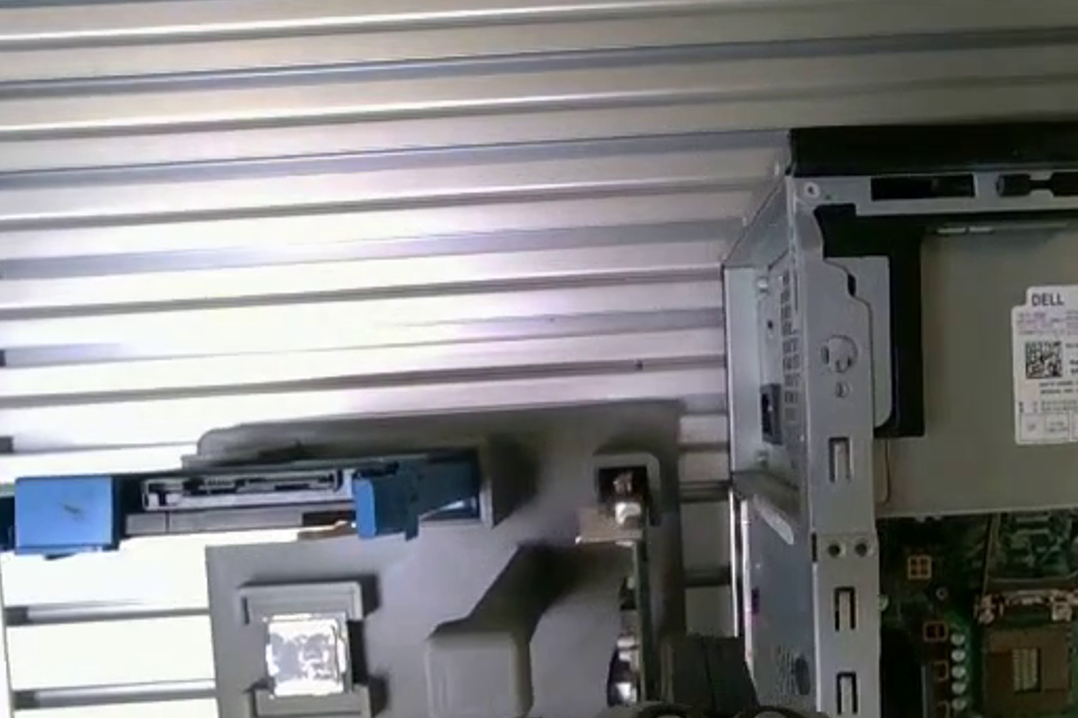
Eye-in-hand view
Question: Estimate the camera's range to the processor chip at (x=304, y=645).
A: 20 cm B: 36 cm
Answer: B

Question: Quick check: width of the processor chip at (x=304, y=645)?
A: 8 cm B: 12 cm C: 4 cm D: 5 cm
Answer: C

